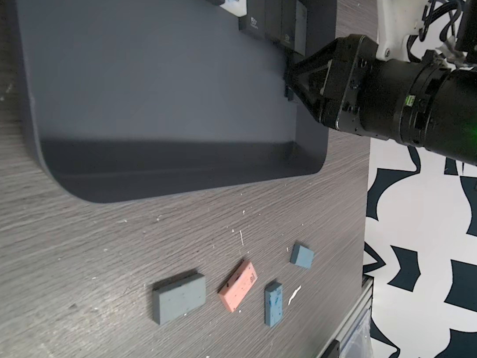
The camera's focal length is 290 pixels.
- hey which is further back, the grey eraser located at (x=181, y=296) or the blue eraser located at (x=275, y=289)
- The blue eraser, it's more distant.
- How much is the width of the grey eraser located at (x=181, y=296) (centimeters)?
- Close to 2.8 centimeters.
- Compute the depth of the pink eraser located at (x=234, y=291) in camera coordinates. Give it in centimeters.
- Looks like 29.3 centimeters.
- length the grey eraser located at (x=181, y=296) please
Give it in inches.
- Estimated 1.8 inches.
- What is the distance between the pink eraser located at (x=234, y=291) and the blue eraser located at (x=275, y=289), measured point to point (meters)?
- roughly 0.078 meters
